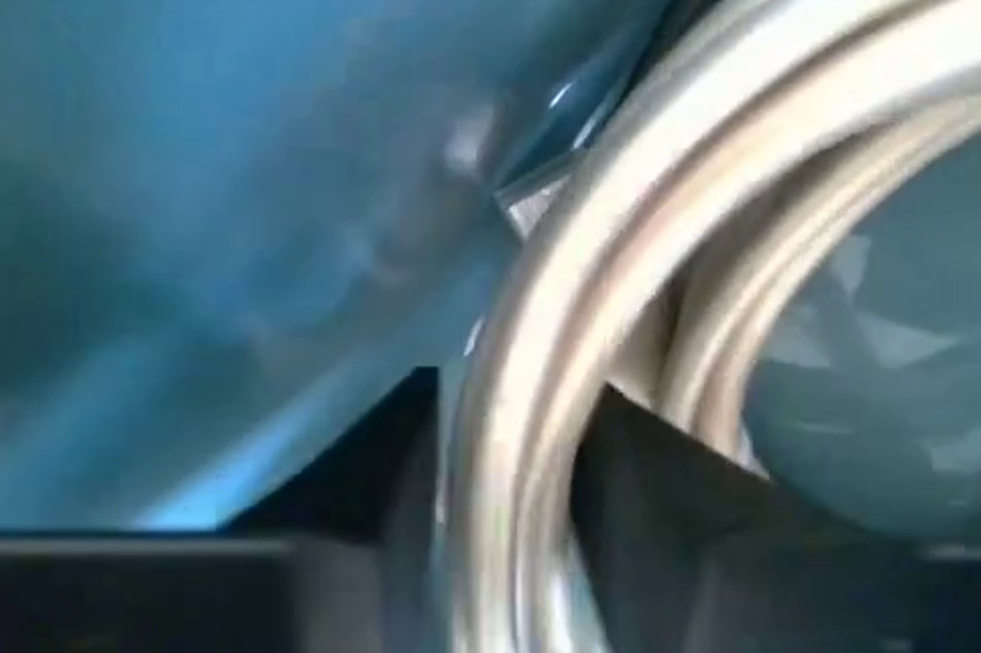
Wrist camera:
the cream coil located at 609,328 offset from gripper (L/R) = 1.2 cm to the right.
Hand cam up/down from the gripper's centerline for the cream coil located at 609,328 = Up.
